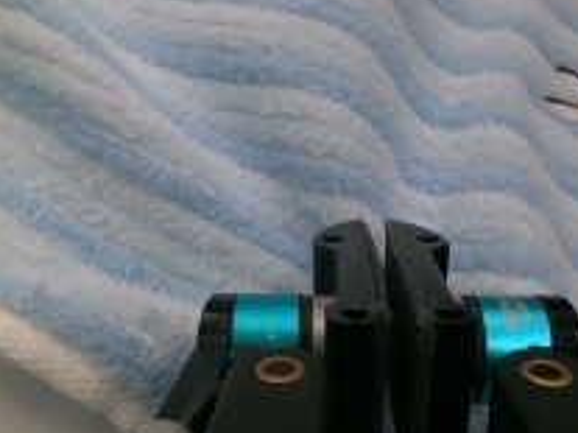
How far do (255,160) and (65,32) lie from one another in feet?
0.17

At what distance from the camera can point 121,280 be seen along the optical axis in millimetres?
98

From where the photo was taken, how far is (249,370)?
0.07 m

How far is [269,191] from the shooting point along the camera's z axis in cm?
12.1

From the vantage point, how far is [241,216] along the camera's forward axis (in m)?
0.12

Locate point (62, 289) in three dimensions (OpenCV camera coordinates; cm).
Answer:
(-3.4, 1.1, 9.4)

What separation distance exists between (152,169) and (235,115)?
0.03 m

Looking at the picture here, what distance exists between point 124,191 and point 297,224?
1.28 inches

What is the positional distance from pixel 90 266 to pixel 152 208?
17 mm

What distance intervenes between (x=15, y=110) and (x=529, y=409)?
0.348 feet

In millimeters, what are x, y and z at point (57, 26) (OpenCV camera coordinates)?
(-51, -42, 137)

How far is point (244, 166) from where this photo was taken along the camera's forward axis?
12.4 cm

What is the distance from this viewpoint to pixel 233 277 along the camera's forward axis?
0.10 meters

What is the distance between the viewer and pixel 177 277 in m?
0.10

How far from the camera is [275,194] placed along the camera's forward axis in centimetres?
12.1

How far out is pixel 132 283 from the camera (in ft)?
0.32

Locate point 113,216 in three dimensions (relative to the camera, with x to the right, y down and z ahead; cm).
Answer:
(-3.0, 0.0, 10.6)
